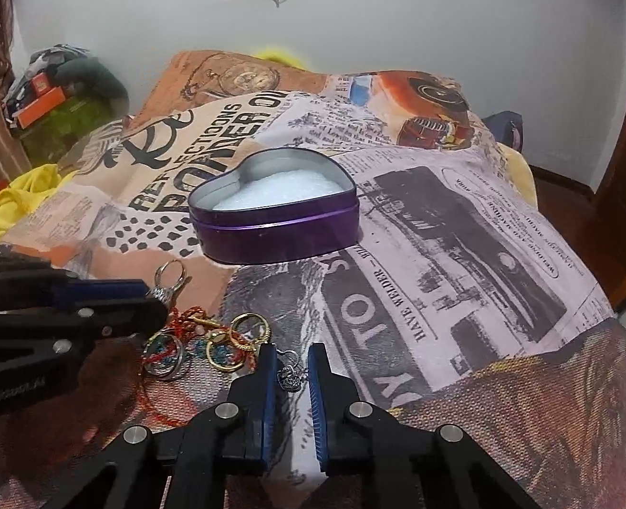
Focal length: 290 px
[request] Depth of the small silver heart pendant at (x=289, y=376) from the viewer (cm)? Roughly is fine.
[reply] 12
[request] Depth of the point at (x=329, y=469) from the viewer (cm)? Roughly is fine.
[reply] 6
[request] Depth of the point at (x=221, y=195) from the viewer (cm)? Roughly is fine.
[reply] 19
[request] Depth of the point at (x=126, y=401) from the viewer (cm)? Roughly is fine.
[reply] 10
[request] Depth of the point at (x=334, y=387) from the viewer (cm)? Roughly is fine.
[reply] 9
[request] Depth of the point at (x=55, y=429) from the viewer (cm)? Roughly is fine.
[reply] 8
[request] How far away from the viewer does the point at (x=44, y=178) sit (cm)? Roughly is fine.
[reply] 46
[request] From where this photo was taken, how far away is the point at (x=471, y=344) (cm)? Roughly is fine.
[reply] 12
